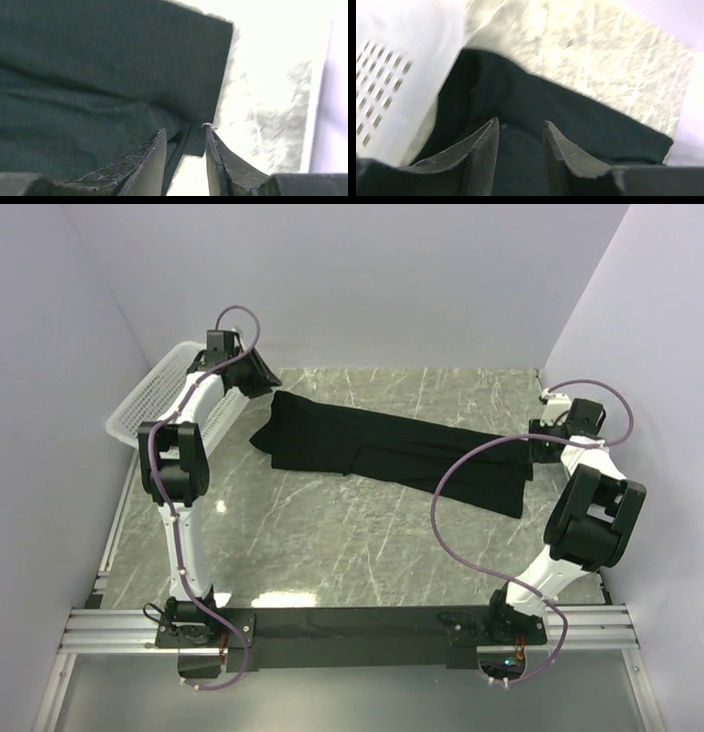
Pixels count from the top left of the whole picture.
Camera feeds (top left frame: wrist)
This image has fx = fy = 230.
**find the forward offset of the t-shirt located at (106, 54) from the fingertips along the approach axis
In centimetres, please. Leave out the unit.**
7.9

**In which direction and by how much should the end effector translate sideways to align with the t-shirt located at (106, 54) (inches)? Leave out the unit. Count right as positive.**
-2.8

